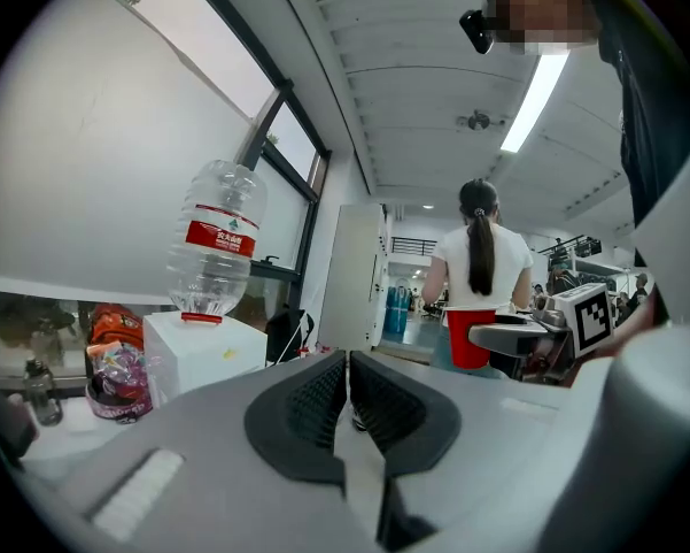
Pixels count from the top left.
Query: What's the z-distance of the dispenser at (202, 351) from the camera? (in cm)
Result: 30.0 cm.
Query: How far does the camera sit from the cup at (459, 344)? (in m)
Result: 0.182 m.
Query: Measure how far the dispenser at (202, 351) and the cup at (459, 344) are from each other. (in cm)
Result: 47.2 cm.
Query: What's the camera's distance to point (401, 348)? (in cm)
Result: 234.5 cm.
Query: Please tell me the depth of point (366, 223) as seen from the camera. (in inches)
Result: 60.4 in.
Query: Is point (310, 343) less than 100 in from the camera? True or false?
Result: True.
